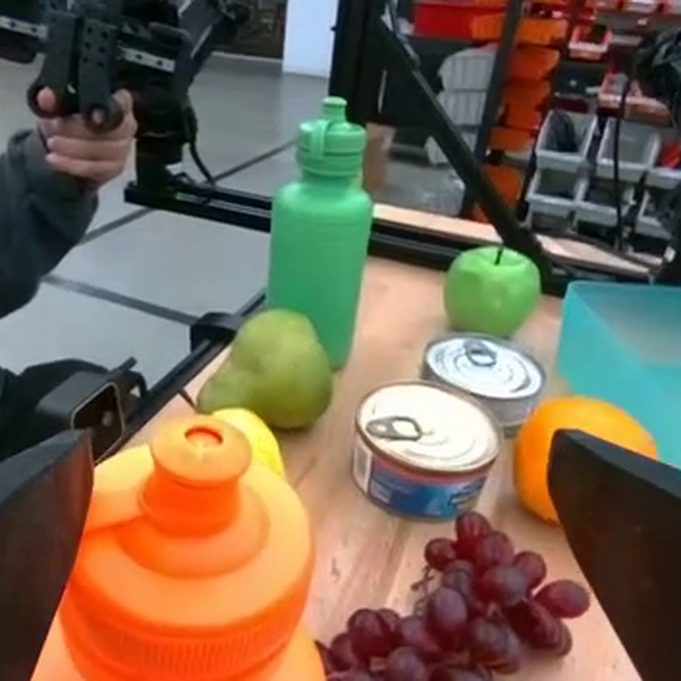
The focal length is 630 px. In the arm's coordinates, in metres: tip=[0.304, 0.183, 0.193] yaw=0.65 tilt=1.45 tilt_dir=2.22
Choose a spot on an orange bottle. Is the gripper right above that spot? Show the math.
Orange bottle: at (188, 581)
Going straight down, the gripper lands at: (308, 555)
Gap right in the image ≈ -0.022 m
Gap up in the image ≈ -0.008 m
Image right, in the arm's axes = (cos(yaw), sin(yaw)) = (cos(0.65), sin(0.65)) = (0.796, 0.605)
Image up, in the arm's axes = (-sin(yaw), cos(yaw)) = (-0.605, 0.796)
Move = gap right * image right + gap up * image up = -0.022 * (0.796, 0.605) + (-0.008) * (-0.605, 0.796) = (-0.013, -0.020) m
Target = tip + move = (0.304, 0.183) + (-0.013, -0.020) = (0.291, 0.163) m
Distance to move = sqrt((-0.013)^2 + (-0.020)^2) = 0.024 m
Lined up (within 0.02 m)? 0.024 >= 0.02, so no
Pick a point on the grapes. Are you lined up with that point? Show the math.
Grapes: at (458, 618)
Going straight down, the gripper lands at: (308, 555)
Gap right in the image ≈ 0.076 m
Gap up in the image ≈ 0.089 m (measured in the arm's xy plane; from this camera angle, the point appears below the landing spot)
Image right, in the arm's axes = (cos(yaw), sin(yaw)) = (cos(0.65), sin(0.65)) = (0.796, 0.605)
Image up, in the arm's axes = (-sin(yaw), cos(yaw)) = (-0.605, 0.796)
Move = gap right * image right + gap up * image up = 0.076 * (0.796, 0.605) + 0.089 * (-0.605, 0.796) = (0.007, 0.117) m
Target = tip + move = (0.304, 0.183) + (0.007, 0.117) = (0.311, 0.300) m
Distance to move = sqrt(0.007^2 + 0.117^2) = 0.117 m
Lined up (within 0.02 m)? 0.117 >= 0.02, so no
